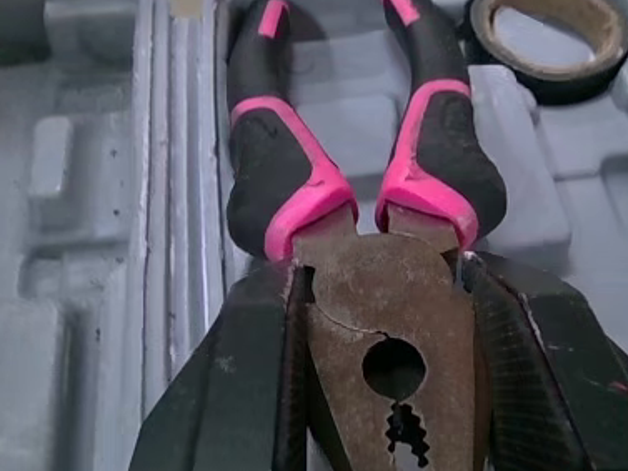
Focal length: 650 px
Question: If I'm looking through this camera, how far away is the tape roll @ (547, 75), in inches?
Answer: 6.5 in

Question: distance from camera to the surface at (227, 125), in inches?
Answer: 6.2 in

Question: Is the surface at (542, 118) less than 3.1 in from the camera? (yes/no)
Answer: no

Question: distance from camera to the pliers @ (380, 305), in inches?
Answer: 3.5 in

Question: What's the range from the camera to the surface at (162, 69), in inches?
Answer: 6.3 in

